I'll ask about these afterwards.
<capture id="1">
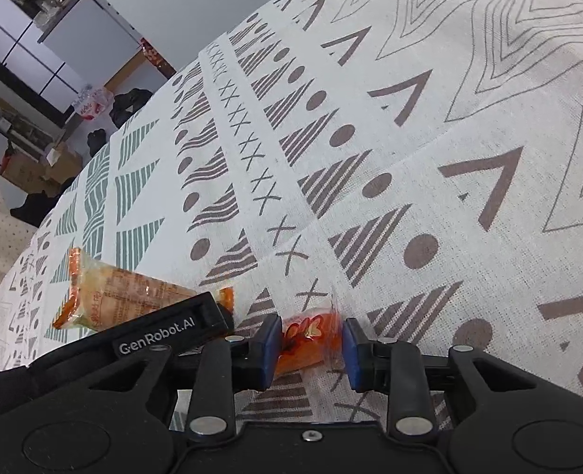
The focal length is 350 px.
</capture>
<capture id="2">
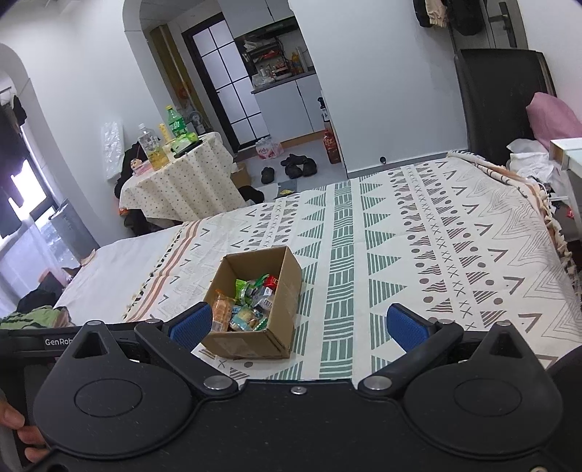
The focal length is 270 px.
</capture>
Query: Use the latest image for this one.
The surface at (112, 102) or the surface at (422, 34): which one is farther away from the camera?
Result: surface at (112, 102)
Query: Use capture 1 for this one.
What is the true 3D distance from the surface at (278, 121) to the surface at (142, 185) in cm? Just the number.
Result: 16.4
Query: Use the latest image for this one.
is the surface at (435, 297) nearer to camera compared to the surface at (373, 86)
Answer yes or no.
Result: yes
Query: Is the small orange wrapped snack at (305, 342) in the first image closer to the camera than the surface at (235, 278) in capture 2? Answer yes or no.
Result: yes
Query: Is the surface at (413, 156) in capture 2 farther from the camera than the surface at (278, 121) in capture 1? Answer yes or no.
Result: yes
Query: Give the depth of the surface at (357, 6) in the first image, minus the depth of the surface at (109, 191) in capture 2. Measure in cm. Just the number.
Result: -138.5
